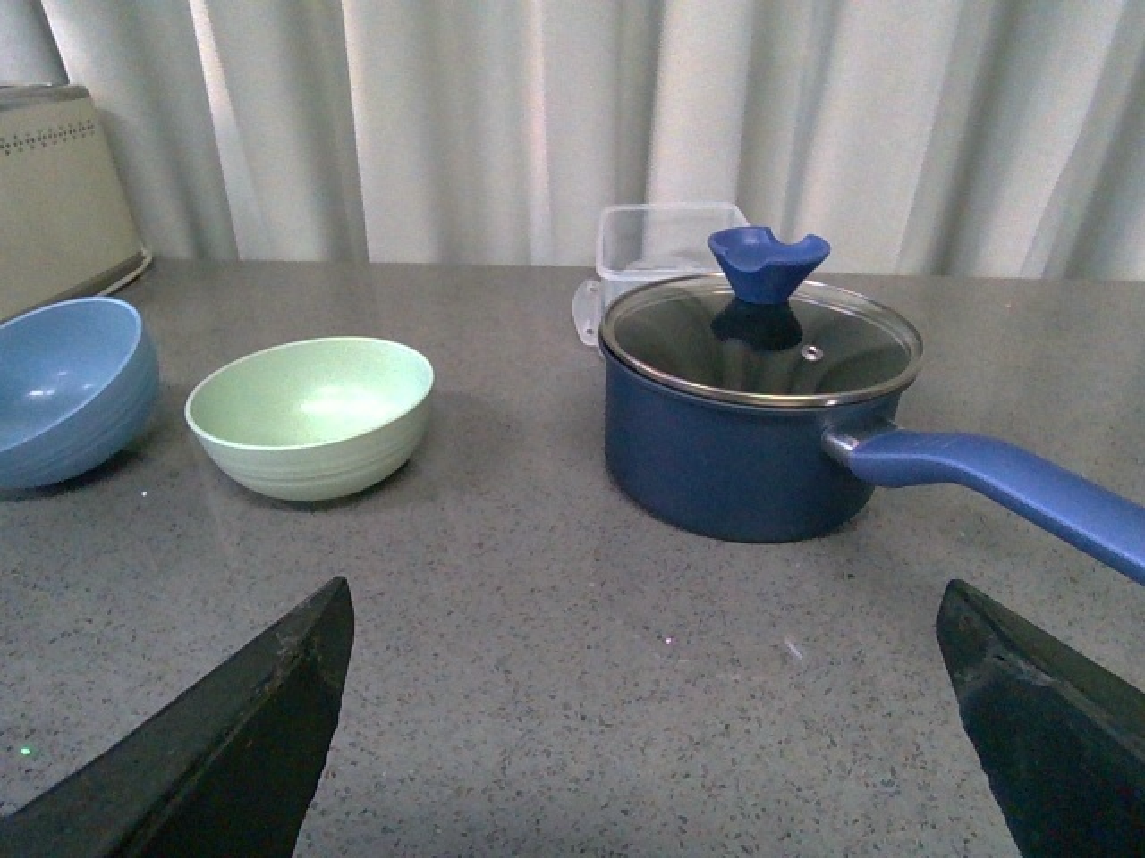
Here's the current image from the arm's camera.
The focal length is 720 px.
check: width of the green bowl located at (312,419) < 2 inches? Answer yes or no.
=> no
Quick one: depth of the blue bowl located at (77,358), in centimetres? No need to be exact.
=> 48 centimetres
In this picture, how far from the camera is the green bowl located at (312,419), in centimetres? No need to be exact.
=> 45 centimetres
